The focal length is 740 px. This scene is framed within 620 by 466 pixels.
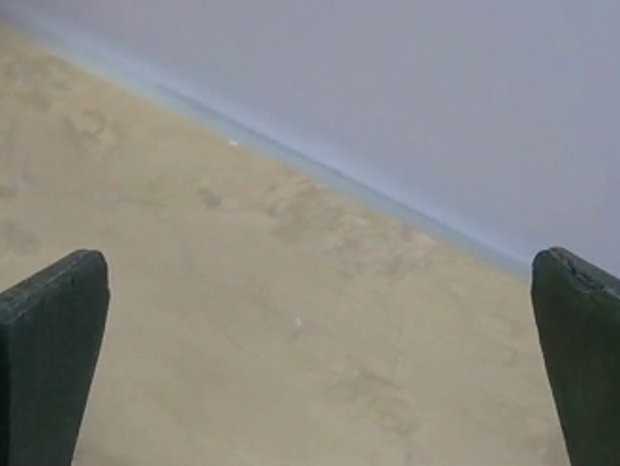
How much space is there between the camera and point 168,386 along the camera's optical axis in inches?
22.35

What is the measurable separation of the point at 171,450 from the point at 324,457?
0.12 meters

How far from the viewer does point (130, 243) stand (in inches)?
24.29

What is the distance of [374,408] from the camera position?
0.61 m

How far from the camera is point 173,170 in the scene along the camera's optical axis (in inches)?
26.23

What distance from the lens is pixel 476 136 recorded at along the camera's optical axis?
25.65 inches

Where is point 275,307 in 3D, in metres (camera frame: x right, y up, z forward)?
(-0.029, -0.061, 0.626)

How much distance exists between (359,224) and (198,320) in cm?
18.4

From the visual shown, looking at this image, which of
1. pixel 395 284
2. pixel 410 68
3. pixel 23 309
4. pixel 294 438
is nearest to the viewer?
pixel 23 309

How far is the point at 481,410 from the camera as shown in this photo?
635mm

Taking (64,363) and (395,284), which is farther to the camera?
(395,284)

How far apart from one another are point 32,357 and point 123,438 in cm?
45.2

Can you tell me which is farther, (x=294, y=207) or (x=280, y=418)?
(x=294, y=207)

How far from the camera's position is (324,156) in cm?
72.2

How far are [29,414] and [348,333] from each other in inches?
20.82

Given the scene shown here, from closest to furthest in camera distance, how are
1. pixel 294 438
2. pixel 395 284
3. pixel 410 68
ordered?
1. pixel 294 438
2. pixel 410 68
3. pixel 395 284

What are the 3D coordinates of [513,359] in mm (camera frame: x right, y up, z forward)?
(184, -114, 671)

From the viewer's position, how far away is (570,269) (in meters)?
0.13

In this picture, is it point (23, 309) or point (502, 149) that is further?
point (502, 149)

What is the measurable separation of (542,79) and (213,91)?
1.015ft

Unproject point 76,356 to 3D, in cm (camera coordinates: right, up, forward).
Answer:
(-4.2, -2.2, 13.4)

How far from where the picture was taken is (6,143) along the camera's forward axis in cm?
63.0

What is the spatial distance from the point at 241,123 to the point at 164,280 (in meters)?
0.19
